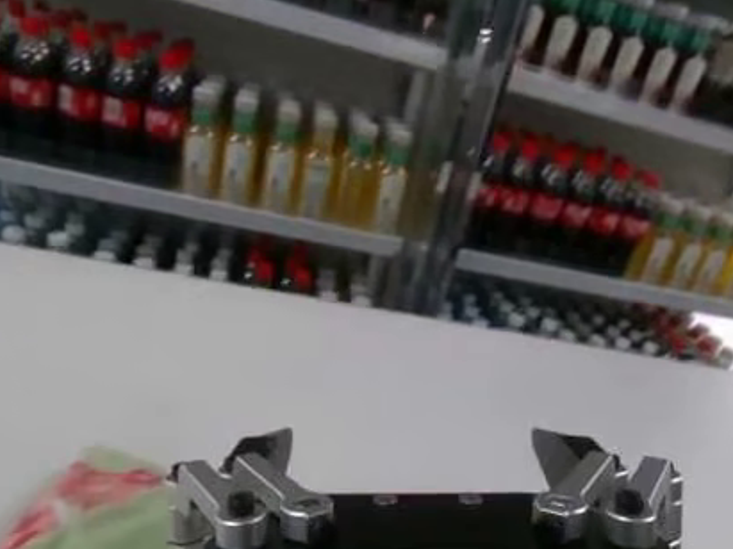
Need depth of the shirt at (68,540) from the camera.
27.0 centimetres.
Need depth of pixel (532,200) from the camera.
120.6 centimetres.
Need depth of pixel (32,337) from the camera.
43.9 centimetres.
Need depth of pixel (179,91) from the camera.
103.9 centimetres.
Need depth of pixel (321,52) from the camera.
132.8 centimetres.
Need depth of pixel (245,360) from the camera.
48.0 centimetres.
How far into the scene is pixel (298,469), counting from the camera?
37.6 centimetres.
